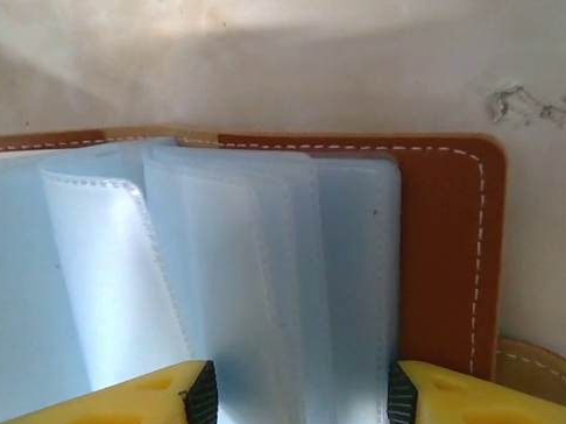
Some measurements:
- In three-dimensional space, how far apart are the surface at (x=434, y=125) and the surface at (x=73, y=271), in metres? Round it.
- 0.09m
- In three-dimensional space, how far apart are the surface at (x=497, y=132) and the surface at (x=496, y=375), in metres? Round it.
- 0.05m
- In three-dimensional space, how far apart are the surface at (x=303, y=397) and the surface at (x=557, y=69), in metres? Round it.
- 0.07m
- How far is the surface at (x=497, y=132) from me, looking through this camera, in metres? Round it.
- 0.08m
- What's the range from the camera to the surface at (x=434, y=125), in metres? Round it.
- 0.09m
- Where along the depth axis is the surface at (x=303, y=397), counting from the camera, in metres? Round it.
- 0.09m
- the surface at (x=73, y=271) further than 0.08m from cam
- yes
